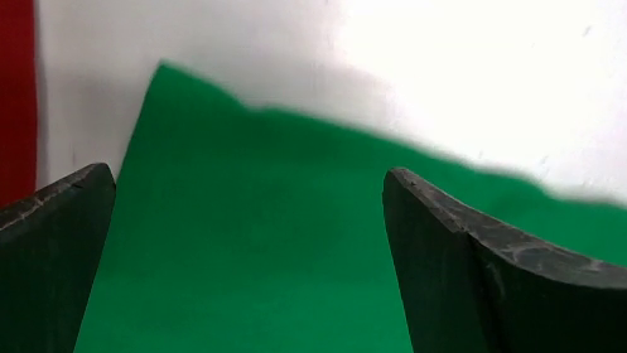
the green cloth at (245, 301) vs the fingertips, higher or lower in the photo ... Lower.
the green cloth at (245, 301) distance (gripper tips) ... 8.9 cm.
